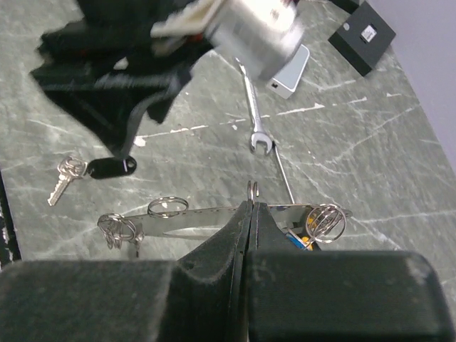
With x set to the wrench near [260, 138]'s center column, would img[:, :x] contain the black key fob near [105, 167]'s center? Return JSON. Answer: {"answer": "yes"}
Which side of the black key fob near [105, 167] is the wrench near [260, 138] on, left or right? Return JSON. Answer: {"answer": "right"}
